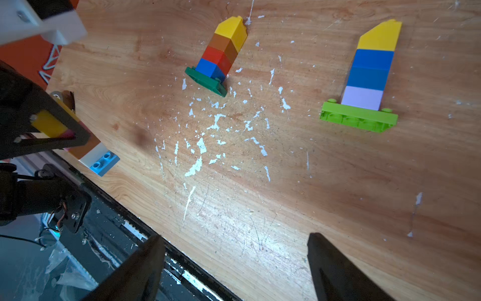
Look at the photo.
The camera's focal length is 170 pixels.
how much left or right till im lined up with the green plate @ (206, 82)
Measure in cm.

4.3 centimetres left

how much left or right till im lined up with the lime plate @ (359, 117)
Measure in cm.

12.1 centimetres right

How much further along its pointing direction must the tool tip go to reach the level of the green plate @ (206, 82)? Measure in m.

0.190 metres

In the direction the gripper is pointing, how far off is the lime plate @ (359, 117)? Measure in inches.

3.9 inches

